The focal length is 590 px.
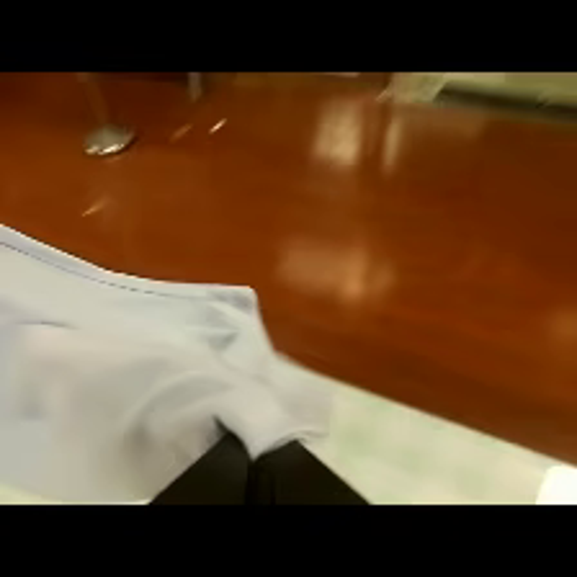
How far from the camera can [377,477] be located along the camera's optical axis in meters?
0.748

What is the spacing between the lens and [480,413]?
2.656ft

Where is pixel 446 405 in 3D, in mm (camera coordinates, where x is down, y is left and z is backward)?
(119, -273, -823)

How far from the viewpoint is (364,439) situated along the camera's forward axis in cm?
79.0

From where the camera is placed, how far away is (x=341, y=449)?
78.1cm

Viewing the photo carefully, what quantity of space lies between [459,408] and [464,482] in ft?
0.379

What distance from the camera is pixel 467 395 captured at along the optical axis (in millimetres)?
832

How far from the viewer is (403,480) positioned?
746 mm

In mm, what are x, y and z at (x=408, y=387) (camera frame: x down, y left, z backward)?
(96, -226, -848)

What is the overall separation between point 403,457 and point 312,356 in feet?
0.682

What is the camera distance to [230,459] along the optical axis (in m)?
0.158

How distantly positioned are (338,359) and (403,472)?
0.204 m

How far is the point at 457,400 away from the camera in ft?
2.712

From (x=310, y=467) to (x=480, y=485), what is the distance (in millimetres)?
664

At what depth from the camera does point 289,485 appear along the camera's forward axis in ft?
0.475

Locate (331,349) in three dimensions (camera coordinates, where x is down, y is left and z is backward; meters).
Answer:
(0.044, -0.124, -0.909)
